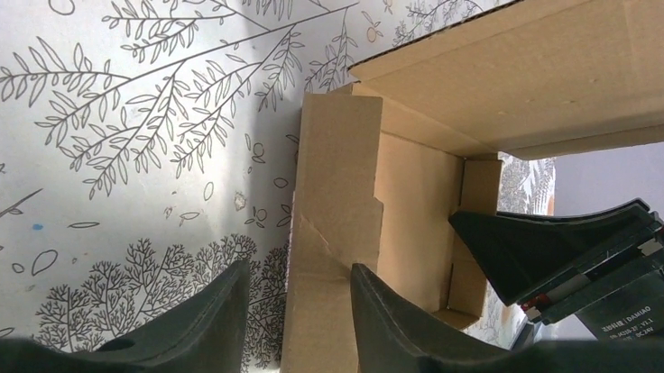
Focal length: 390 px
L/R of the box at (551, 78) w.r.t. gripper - right
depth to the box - 15.3 cm
